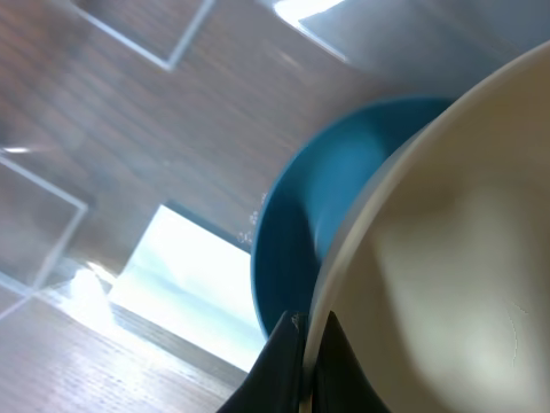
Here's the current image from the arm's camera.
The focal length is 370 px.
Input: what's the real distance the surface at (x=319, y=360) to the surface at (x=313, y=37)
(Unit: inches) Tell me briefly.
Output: 8.7 inches
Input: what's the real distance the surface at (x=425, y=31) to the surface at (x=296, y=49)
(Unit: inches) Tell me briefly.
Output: 3.5 inches
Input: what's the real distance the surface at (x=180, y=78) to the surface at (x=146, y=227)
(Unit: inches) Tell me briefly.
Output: 3.9 inches
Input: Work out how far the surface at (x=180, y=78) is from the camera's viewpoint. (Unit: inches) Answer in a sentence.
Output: Its depth is about 9.5 inches.
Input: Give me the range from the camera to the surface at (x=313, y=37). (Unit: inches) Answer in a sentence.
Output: It's roughly 9.4 inches from the lens.
